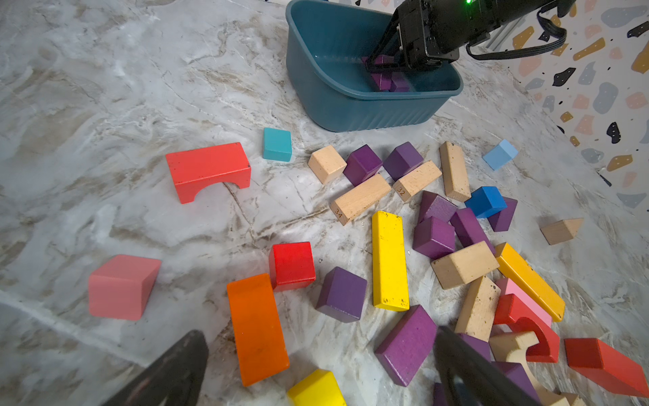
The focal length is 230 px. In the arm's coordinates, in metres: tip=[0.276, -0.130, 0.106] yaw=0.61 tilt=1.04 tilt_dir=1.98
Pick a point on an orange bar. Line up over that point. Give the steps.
Orange bar: pixel (257, 327)
Going straight down, the gripper lands at: (283, 344)
Offset right in the picture: about -0.022 m
Offset up in the picture: about 0.008 m
Picture right, in the arm's axes = (cos(yaw), sin(yaw)) = (cos(0.61), sin(0.61)) = (0.820, 0.573)
Picture up, in the arm's axes = (-sin(yaw), cos(yaw)) = (-0.573, 0.820)
Move = offset right * picture right + offset up * picture up = -0.022 * (0.820, 0.573) + 0.008 * (-0.573, 0.820) = (-0.023, -0.006) m
New position = tip + move = (0.276, -0.130) + (-0.023, -0.006) = (0.253, -0.136) m
Length of the move = sqrt((-0.023)^2 + (-0.006)^2) = 0.024 m
Lined up before moving (within 0.02 m)? 0.024 >= 0.02, so no
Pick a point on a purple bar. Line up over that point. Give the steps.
Purple bar: pixel (407, 344)
Going straight down, the gripper lands at: (283, 344)
Offset right in the picture: about 0.100 m
Offset up in the picture: about 0.000 m
Picture right, in the arm's axes = (cos(yaw), sin(yaw)) = (cos(0.61), sin(0.61)) = (0.820, 0.573)
Picture up, in the arm's axes = (-sin(yaw), cos(yaw)) = (-0.573, 0.820)
Move = offset right * picture right + offset up * picture up = 0.100 * (0.820, 0.573) + 0.000 * (-0.573, 0.820) = (0.082, 0.057) m
New position = tip + move = (0.276, -0.130) + (0.082, 0.057) = (0.358, -0.073) m
Length of the move = sqrt(0.082^2 + 0.057^2) = 0.100 m
Lined up before moving (within 0.02 m)? 0.100 >= 0.02, so no
